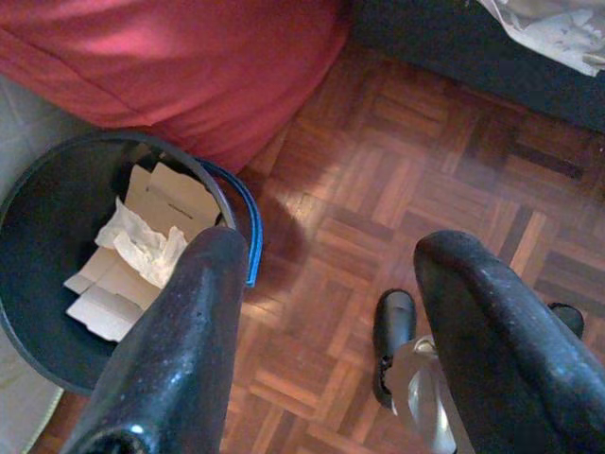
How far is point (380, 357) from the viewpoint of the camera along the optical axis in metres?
0.624

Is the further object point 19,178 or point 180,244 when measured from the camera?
point 180,244

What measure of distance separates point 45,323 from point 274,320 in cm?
34.0

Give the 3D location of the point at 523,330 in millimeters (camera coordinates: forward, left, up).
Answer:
(61, -35, -17)

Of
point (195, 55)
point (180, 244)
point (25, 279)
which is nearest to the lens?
point (195, 55)

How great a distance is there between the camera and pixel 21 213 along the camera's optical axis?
42.8cm

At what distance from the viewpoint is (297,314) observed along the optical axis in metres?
0.667

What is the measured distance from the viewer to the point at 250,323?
2.212 feet

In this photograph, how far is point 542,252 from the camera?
0.631 metres

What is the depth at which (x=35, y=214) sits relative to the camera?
44.3 centimetres

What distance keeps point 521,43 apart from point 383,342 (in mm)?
452

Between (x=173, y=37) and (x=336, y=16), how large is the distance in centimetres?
30.9

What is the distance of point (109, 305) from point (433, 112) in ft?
1.922

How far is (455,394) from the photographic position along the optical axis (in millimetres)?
81

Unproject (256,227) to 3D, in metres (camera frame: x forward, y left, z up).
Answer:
(0.439, 0.054, 0.000)

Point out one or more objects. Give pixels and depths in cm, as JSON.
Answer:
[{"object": "dark bin", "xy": [58, 283], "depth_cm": 48.6}]

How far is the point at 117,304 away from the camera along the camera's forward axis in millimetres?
511

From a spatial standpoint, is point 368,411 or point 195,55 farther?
point 368,411
